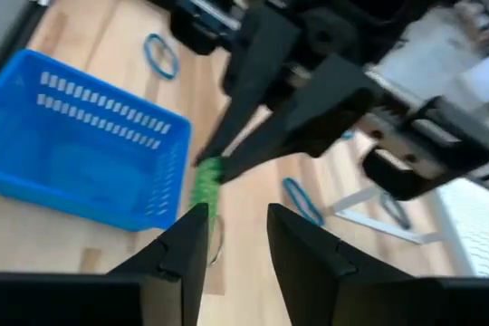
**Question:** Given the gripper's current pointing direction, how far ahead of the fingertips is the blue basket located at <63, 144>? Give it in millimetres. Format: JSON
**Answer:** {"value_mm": 165}

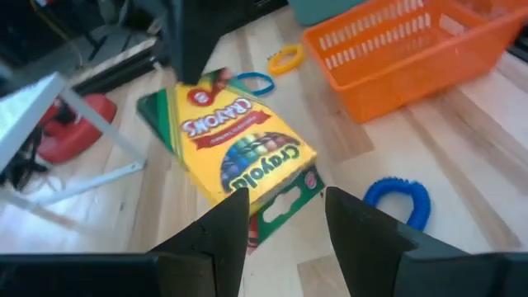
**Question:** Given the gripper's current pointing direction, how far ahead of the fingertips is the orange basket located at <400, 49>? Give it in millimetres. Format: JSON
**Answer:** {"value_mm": 216}

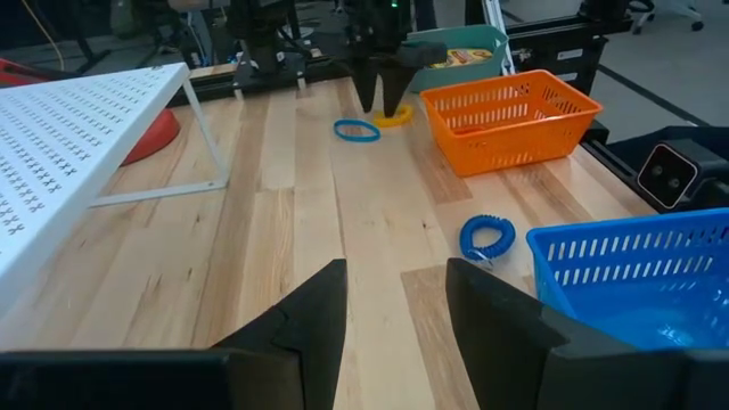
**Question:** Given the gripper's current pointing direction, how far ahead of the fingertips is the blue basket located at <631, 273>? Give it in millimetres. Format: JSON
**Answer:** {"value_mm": 128}

